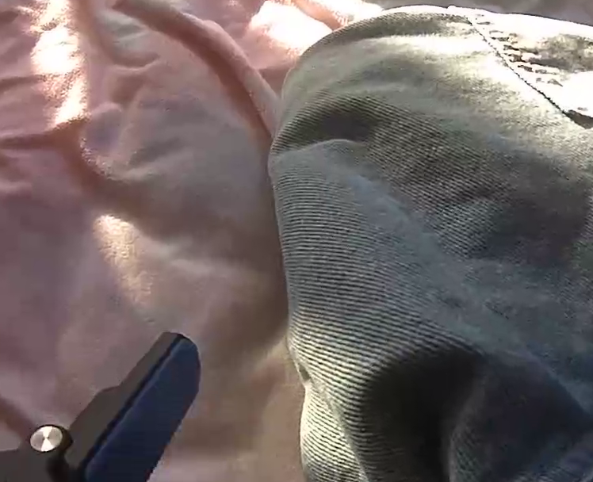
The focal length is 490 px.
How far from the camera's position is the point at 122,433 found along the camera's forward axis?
0.270 feet

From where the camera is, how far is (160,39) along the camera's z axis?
22.3 cm

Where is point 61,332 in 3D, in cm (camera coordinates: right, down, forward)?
(-8.6, 3.3, 15.9)

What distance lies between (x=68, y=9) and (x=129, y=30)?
0.168 feet

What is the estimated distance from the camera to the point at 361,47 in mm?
163

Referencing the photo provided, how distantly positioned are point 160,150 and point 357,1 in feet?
0.478

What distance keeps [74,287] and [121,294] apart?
0.063 feet

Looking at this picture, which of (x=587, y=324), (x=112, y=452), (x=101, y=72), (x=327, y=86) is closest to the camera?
(x=112, y=452)

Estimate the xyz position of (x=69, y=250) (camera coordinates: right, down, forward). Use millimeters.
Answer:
(-88, 5, 172)

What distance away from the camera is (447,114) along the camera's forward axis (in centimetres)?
13.3

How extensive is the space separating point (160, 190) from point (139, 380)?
0.105 m

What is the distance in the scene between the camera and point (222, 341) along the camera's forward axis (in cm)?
16.4

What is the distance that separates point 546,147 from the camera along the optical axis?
12.3 cm

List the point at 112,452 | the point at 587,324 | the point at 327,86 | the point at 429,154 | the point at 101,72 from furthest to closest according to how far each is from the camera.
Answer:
the point at 101,72, the point at 327,86, the point at 429,154, the point at 587,324, the point at 112,452

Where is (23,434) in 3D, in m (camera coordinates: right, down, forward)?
(-0.098, 0.068, 0.141)

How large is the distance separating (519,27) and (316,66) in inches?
3.15

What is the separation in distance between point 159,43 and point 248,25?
51 mm

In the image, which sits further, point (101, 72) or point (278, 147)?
point (101, 72)

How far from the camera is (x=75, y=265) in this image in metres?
0.170

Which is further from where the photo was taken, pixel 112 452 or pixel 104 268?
pixel 104 268

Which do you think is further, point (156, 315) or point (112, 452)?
point (156, 315)

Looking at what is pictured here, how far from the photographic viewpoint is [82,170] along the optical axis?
18.6 cm

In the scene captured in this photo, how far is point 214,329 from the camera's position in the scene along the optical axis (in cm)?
16.6
